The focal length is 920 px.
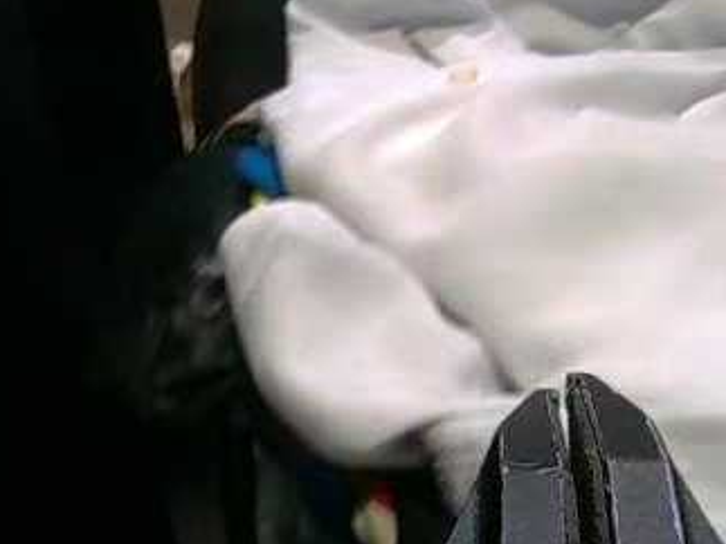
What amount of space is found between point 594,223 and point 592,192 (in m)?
0.011

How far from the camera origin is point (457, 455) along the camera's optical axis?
193 mm

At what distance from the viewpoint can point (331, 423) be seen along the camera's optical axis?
20.8cm

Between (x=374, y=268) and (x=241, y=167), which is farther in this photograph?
(x=241, y=167)

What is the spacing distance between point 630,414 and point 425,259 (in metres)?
0.157

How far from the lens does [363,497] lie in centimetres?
22.1

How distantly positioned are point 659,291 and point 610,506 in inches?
6.34

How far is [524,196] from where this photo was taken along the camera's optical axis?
253 millimetres

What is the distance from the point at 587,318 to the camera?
0.736 feet

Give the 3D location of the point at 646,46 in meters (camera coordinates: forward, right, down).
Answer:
(0.375, 0.117, -0.094)

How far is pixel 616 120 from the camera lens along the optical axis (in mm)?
275

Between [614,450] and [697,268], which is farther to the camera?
[697,268]

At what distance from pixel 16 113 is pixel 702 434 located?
254mm

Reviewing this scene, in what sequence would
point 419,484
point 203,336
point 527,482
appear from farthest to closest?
point 203,336
point 419,484
point 527,482

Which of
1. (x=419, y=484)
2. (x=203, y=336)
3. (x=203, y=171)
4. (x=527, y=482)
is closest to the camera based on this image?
(x=527, y=482)

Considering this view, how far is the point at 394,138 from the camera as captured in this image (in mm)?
292

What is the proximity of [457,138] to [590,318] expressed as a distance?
81 millimetres

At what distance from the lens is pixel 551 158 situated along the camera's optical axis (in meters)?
0.261

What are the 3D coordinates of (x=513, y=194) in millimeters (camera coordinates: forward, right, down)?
(254, 42, -21)

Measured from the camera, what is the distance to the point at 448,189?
262mm

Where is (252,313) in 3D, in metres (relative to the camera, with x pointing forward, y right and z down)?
(0.236, -0.027, 0.011)

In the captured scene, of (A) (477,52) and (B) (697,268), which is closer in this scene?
(B) (697,268)

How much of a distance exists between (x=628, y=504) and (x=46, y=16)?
1.024 feet
